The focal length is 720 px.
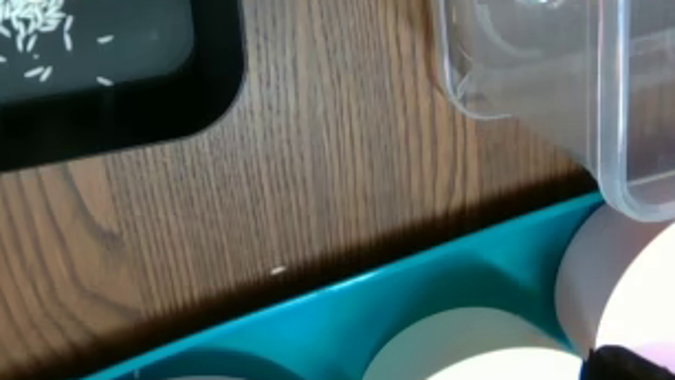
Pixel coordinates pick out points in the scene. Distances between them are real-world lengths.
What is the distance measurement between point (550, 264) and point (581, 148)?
14.6cm

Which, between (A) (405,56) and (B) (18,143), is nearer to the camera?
(B) (18,143)

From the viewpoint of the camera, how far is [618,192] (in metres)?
0.221

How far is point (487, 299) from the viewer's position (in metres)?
0.364

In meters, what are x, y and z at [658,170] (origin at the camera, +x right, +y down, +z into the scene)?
(0.102, -0.007, 0.245)

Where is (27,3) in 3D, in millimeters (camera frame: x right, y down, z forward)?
(-107, -64, 230)

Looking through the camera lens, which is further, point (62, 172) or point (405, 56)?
point (405, 56)

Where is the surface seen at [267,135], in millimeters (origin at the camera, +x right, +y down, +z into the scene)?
(-29, -23, 290)

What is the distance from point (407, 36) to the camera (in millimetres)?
295

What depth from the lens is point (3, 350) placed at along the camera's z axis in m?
0.287

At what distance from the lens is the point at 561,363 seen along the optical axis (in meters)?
0.319

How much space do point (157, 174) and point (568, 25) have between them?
0.164m

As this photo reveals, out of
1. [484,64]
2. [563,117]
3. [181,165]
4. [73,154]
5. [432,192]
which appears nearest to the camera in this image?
[73,154]

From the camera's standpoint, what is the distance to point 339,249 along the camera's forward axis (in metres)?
0.327

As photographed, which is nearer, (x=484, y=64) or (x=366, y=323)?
(x=484, y=64)

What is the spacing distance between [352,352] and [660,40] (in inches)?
7.94

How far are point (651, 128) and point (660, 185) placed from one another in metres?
0.138

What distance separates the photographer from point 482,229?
35.1 cm

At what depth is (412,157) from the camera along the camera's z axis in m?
0.321

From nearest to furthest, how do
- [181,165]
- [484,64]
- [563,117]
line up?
[563,117] < [181,165] < [484,64]

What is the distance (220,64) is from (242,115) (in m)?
0.037

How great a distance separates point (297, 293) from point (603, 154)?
15.7cm

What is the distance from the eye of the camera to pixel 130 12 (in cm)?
24.6
